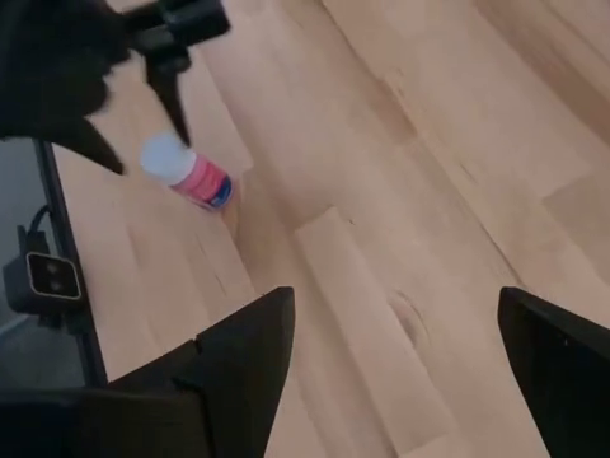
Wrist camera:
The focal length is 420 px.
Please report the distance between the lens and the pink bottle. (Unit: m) around 0.313 m
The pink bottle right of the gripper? no
